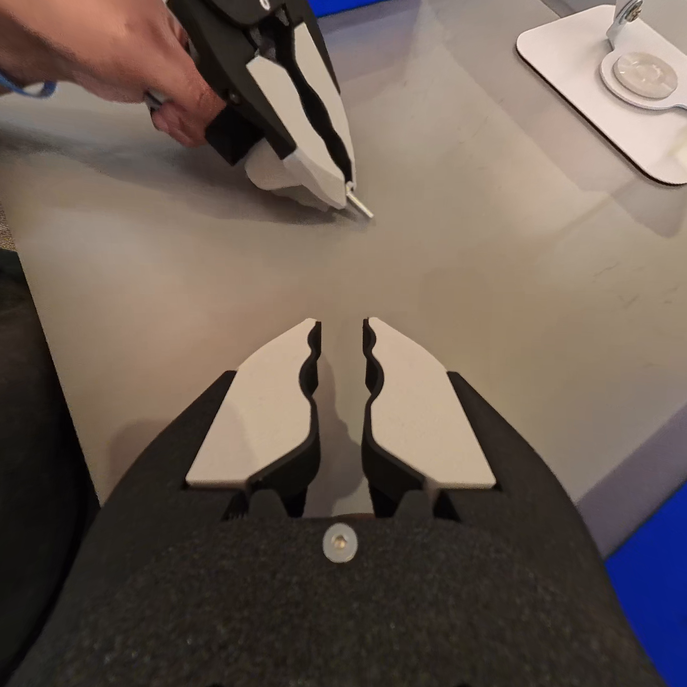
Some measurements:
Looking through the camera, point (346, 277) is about 0.21 m away.
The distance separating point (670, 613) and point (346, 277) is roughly 0.23 m.
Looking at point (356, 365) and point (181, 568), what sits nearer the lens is point (181, 568).
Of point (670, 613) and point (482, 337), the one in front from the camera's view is point (670, 613).
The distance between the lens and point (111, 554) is 0.05 m.
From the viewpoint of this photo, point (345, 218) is 0.23 m away.
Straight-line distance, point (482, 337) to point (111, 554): 0.21 m.
